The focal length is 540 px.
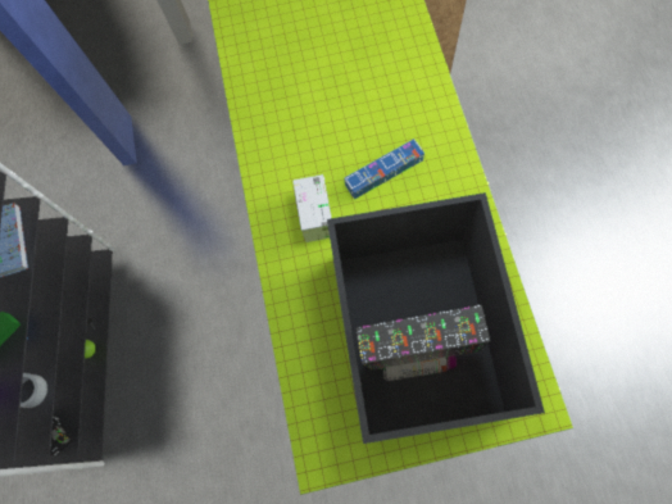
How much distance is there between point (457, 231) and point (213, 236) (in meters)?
1.22

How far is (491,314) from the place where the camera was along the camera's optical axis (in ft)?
3.49

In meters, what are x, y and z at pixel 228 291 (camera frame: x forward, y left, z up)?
(2.052, 0.402, -0.150)

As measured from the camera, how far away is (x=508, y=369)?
1008 mm

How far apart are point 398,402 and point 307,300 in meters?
0.29

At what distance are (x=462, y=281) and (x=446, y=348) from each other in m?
0.32

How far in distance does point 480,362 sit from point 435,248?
10.39 inches

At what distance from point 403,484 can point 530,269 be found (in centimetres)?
88.7

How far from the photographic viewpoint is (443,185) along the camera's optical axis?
1259 millimetres

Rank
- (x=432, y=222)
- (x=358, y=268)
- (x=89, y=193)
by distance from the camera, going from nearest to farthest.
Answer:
(x=432, y=222), (x=358, y=268), (x=89, y=193)

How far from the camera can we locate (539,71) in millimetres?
2283

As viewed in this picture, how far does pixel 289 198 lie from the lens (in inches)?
50.08

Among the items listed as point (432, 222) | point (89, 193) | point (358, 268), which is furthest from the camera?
point (89, 193)

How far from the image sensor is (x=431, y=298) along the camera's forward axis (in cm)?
117.1

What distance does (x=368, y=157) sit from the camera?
1.29 m

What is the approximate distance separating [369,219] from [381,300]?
0.762 feet

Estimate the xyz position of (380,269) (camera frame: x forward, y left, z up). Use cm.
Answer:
(119.8, -9.8, -4.0)

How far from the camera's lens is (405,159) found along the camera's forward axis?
1.24 m

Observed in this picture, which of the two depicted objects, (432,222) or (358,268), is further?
(358,268)

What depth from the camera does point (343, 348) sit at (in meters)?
1.15

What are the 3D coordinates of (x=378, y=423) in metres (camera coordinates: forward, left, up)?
(1.093, -0.087, -0.347)

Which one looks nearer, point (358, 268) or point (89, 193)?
point (358, 268)
